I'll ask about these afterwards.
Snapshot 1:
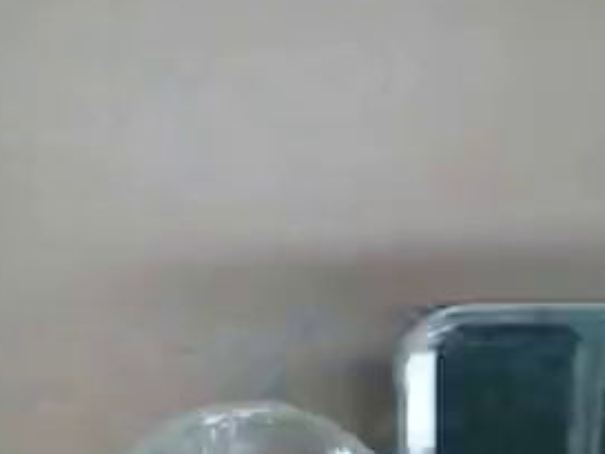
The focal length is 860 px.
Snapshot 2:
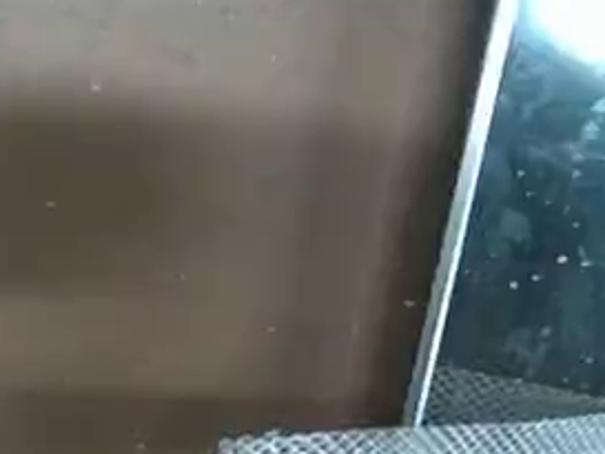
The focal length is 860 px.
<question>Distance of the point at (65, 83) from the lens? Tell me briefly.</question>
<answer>That's 153 millimetres.</answer>
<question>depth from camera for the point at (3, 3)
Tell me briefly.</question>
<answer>Maybe 148 millimetres.</answer>
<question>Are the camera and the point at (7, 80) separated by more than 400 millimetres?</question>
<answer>No.</answer>
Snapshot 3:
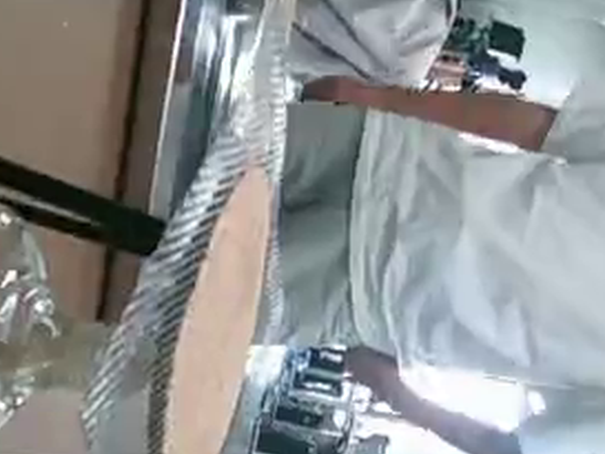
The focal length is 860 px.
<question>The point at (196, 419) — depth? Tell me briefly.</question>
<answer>It's about 195 millimetres away.</answer>
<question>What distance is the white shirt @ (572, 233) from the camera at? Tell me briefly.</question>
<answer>I'd say 1182 millimetres.</answer>
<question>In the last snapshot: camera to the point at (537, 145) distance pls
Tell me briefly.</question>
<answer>Approximately 1291 millimetres.</answer>
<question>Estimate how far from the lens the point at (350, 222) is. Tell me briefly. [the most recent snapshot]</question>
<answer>Roughly 1239 millimetres.</answer>
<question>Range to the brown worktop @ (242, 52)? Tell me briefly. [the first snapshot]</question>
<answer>Approximately 401 millimetres.</answer>
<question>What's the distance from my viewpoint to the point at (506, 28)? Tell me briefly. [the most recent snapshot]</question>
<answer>That's 6920 millimetres.</answer>
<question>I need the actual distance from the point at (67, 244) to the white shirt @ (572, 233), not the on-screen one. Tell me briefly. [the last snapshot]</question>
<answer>It's about 894 millimetres.</answer>
